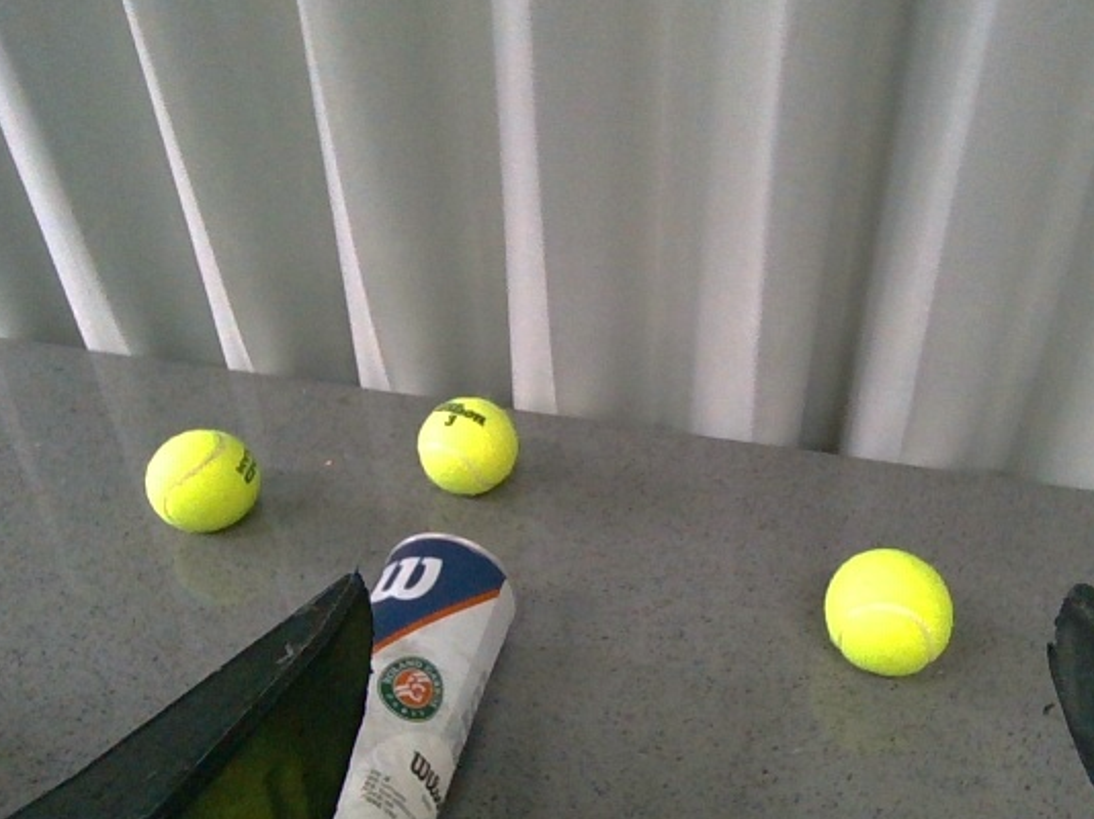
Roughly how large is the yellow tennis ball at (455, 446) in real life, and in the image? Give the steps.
Physical size ≈ 6.8 cm
Edges: (418, 446), (517, 446)
Apparent size = 517 - 418 = 99 px
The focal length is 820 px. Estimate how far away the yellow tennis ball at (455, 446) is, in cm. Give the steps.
Distance = focal length · physical size / apparent size = 820 · 6.8 / 99 = 56.3 cm
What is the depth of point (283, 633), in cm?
8.5
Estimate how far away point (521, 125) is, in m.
0.560
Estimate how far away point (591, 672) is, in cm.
45.6
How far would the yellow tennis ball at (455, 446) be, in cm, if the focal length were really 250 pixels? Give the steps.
Distance = focal length · physical size / apparent size = 250 · 6.8 / 99 = 17.2 cm
